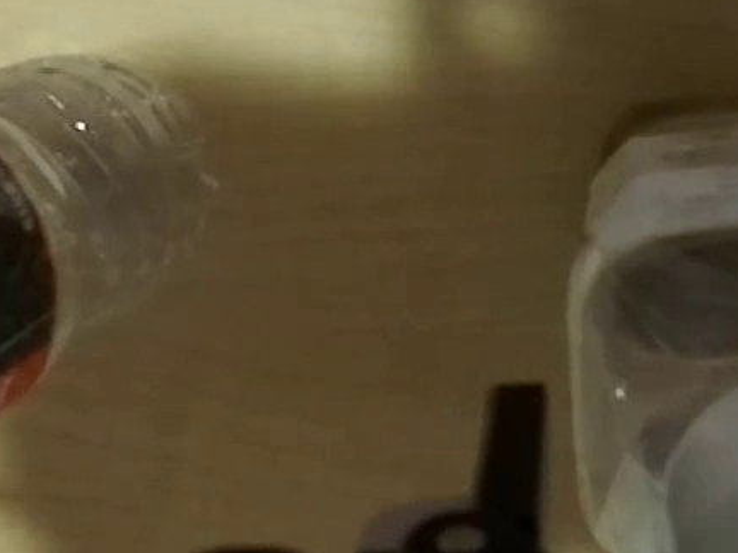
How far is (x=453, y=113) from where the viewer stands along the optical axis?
1.099ft

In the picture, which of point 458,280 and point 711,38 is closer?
point 711,38

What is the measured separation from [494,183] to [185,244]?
0.08m

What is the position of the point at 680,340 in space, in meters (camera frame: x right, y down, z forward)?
(0.042, 0.009, 0.164)

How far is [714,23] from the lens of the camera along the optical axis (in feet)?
1.03

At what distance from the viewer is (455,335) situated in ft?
1.15

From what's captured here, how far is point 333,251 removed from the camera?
0.35 meters

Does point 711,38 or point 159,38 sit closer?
point 711,38

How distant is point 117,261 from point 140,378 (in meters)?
0.09

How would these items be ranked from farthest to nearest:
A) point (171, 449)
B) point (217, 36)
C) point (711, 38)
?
point (171, 449)
point (217, 36)
point (711, 38)

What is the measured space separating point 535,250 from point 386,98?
0.06 metres

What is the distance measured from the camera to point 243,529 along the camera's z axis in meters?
0.38

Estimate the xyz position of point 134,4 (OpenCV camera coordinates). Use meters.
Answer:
(-0.059, -0.070, 0.345)

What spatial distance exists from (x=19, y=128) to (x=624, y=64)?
0.15 m

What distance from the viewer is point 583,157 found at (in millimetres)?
331

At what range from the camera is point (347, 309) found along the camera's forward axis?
35.4cm

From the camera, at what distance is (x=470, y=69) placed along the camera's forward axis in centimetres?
33.1

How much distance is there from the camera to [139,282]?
0.31m

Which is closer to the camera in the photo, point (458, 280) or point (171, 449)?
point (458, 280)

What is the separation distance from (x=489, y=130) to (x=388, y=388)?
0.258 ft

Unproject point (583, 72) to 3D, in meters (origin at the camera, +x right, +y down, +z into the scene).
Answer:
(0.056, -0.054, 0.326)

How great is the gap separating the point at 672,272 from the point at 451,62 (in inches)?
6.87

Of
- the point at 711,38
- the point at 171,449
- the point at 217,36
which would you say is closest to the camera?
the point at 711,38
